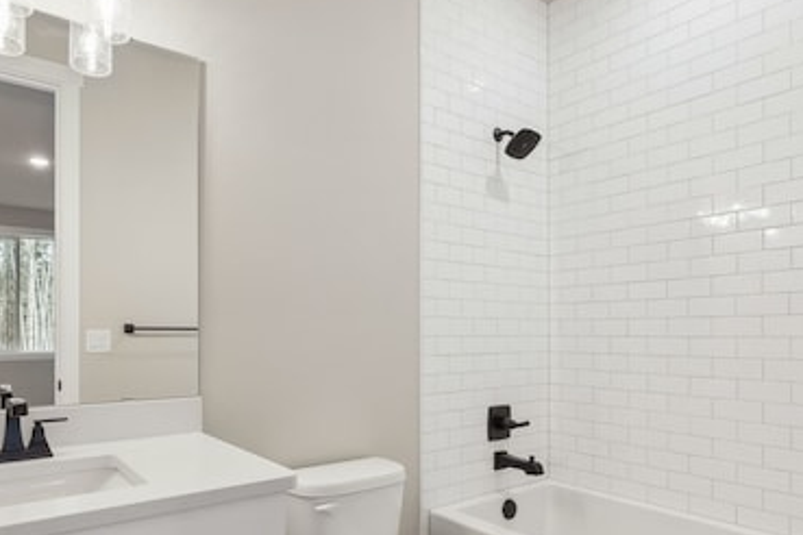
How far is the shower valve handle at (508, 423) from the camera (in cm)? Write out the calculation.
Edges: (486, 423), (530, 423)
Physical size ≈ 18.4 cm
Size in pixels = 530 - 486 = 44 px
Focal length ≈ 560 px
Depth = focal length · physical size / size in pixels = 560 · 18.4 / 44 = 234.2 cm
